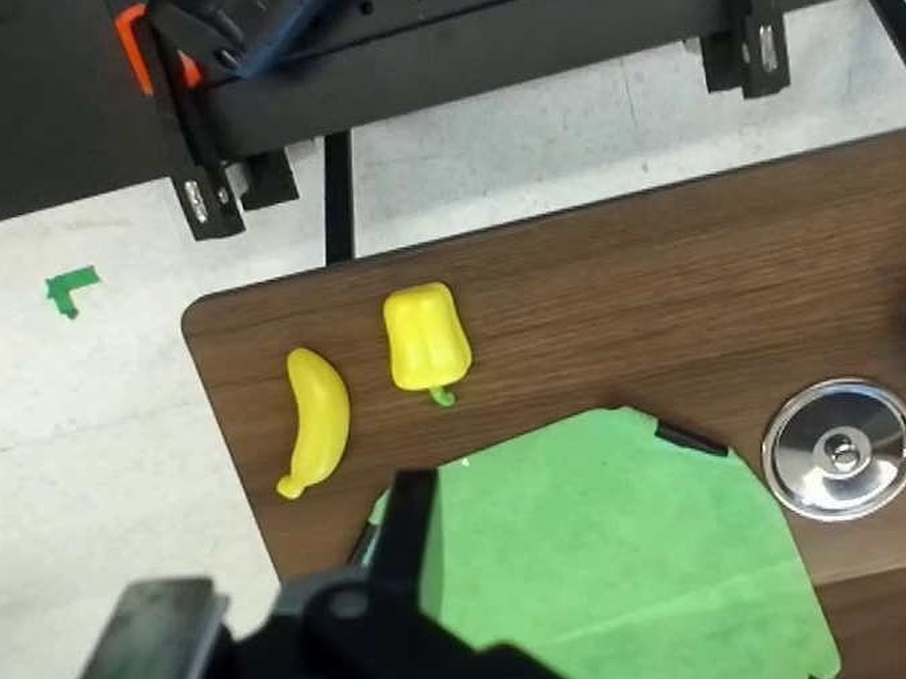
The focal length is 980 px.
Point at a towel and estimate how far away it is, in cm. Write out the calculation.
Location: (613, 551)
Edges: (440, 471), (839, 662)
Size in the image = sqrt((839 - 440)^2 + (662 - 471)^2) = 442 px
True size: about 29.3 cm
Depth = focal length * true size / size in the image = 980 * 29.3 / 442 = 65.0 cm
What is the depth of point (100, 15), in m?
0.468
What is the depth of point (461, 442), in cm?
61.6
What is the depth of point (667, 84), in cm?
119.3
